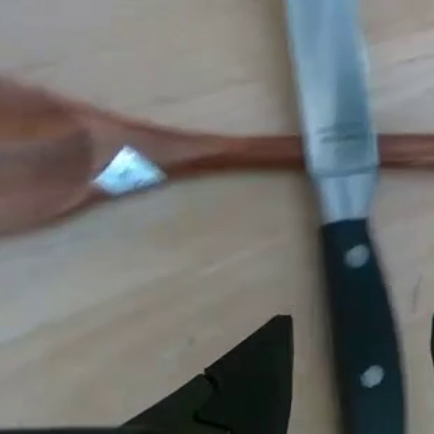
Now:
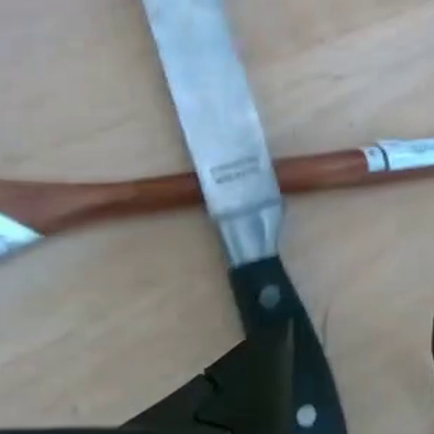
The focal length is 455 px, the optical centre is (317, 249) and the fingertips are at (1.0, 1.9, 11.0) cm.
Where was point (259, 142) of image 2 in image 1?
[365, 111]
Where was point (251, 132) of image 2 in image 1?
[358, 101]
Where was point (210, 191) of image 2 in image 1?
[317, 149]
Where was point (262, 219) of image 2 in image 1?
[355, 182]
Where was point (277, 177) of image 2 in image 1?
[374, 148]
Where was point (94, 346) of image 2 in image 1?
[202, 286]
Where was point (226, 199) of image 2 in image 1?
[330, 159]
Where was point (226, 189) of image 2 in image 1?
[330, 150]
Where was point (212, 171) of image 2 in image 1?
[317, 131]
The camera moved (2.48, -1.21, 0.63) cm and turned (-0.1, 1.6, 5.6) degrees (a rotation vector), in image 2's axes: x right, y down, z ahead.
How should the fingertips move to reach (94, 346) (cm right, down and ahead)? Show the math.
In image 1: (202, 286)
Lens distortion: small
Corrected for the turn = (202, 286) rotated by (0.1, -1.6, -5.6) degrees = (193, 297)
Disparity in x = 193 - 94 = 99 px
Pixels from centre = 193 - 317 = -124 px
Depth = (focal length * move right - pixels from centre * move ahead) / disparity = (455 * 2.48 - (-124) * 0.63) / 99 = (1128.4 - (-78.12)) / 99 = 1206.52 / 99 = 12.2 cm
Right of the camera = (x - centre x) * depth / focal length = (94 - 317) * 12.2 / 455 = -6.0 cm
Down from the camera = (y - centre y) * depth / focal length = (346 - 249) * 12.2 / 455 = 2.6 cm
Offset = (right, down, depth) - fingertips = (-6.0, 2.6, 12.2) - (1.0, 1.9, 11.0) = (-7.0, 0.7, 1.2) cm
Would closing now pinch that exact spot? no
